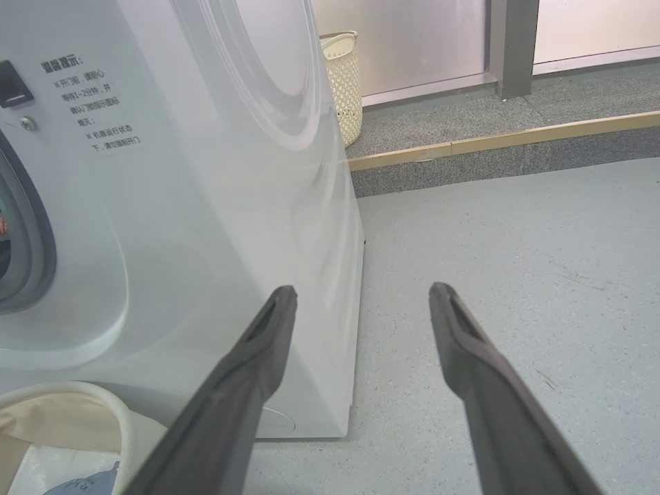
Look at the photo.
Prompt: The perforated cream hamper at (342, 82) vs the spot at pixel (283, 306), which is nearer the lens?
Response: spot at pixel (283, 306)

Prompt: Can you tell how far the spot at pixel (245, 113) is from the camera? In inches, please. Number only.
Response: 10.3

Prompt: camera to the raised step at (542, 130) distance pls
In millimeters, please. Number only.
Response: 784

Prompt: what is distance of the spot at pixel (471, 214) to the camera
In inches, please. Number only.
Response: 31.0

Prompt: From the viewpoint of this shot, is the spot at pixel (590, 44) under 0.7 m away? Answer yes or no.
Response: no

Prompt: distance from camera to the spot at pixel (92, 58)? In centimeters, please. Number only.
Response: 16.6

